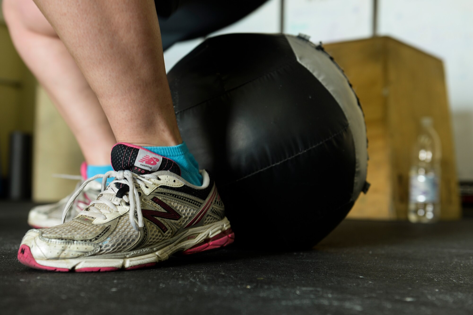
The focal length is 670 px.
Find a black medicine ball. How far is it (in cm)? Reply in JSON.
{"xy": [273, 134], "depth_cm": 95.7}
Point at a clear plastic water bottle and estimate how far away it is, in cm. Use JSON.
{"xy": [425, 175], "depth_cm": 200.3}
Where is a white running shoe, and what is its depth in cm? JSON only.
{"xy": [133, 219], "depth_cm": 80.3}
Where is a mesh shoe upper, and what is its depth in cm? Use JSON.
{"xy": [116, 224], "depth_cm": 80.3}
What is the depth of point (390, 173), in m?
1.93
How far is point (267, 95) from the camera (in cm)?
97.3
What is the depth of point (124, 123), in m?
0.83
